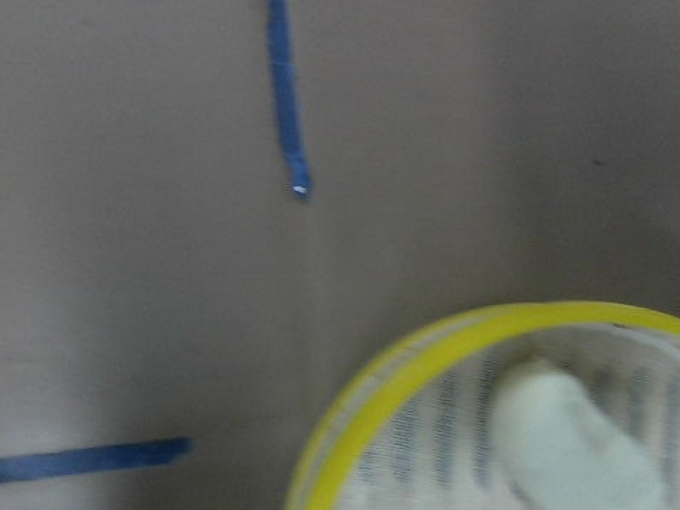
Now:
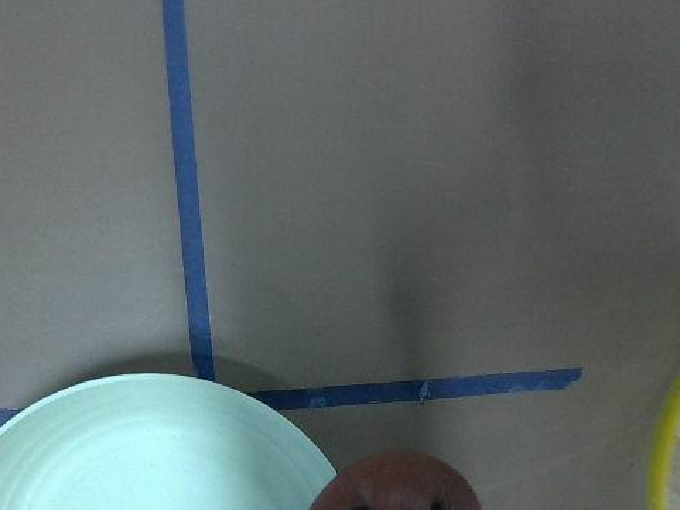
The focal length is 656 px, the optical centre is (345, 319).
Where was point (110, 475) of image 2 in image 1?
out of view
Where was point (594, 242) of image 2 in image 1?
[186, 289]
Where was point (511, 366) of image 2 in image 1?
[101, 443]
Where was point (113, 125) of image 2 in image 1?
out of view
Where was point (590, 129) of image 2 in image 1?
[166, 161]
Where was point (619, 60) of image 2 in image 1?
[192, 82]
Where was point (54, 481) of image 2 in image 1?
out of view
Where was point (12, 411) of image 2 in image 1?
out of view
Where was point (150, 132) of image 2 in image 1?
out of view
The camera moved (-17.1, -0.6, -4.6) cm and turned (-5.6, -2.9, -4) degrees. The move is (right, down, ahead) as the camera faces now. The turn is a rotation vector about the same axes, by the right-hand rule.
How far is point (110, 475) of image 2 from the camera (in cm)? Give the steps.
Same point in image 1: out of view, so can't triangulate
Depth by eye: about 32.0 cm
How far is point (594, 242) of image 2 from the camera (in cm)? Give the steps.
Same point in image 1: (186, 289)
Lens distortion: small
Without the rotation = (186, 289) rotated by (5.6, 2.9, 4) degrees = (224, 215)
Shift in x = 224 - 594 = -370 px
Pixels from centre = 224 - 345 = -121 px
Depth = (focal length * move right - pixels from centre * move ahead) / shift = (656 * (-17.1) - (-121) * (-4.6)) / (-370) = (-11217.6 - 556.6) / (-370) = -11774.2 / (-370) = 31.8 cm
